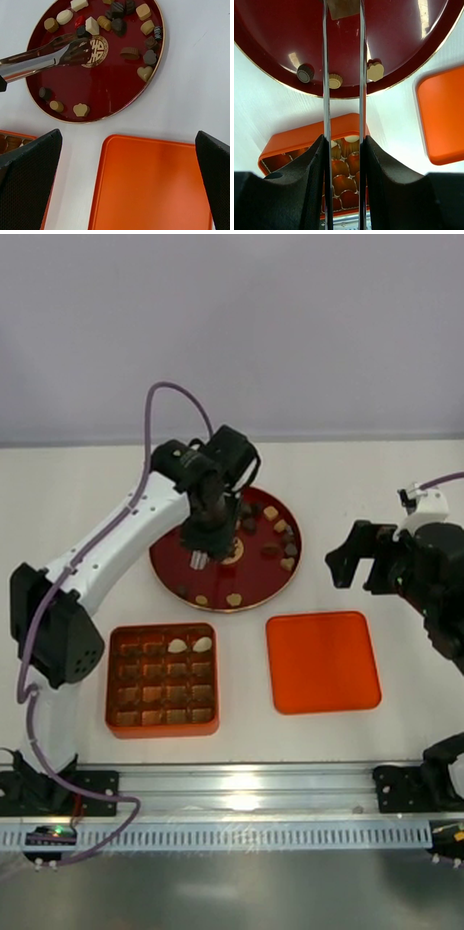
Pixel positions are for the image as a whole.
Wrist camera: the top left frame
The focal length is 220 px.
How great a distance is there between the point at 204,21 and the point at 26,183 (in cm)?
37.7

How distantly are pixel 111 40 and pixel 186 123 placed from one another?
216 millimetres

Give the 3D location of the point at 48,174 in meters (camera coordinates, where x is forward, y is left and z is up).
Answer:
(0.129, 0.037, -0.034)

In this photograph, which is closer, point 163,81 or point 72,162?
point 163,81

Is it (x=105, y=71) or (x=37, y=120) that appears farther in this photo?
(x=37, y=120)

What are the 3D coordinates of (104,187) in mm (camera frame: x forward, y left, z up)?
(378, 18, -121)

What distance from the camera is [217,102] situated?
0.331 meters

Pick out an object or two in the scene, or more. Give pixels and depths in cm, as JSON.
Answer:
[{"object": "chocolate", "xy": [145, 73], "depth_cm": 37.5}]

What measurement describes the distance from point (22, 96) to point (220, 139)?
40.7cm

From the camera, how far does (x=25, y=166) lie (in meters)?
0.101

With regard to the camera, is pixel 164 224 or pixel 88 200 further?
pixel 88 200

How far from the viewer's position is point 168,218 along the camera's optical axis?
1.074 feet

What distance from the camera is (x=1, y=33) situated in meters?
0.575

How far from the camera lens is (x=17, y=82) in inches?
20.23

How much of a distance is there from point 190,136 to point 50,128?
26.7 centimetres

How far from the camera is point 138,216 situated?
0.346 metres

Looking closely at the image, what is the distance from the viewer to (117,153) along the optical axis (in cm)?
38.0

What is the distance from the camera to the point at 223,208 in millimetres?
100
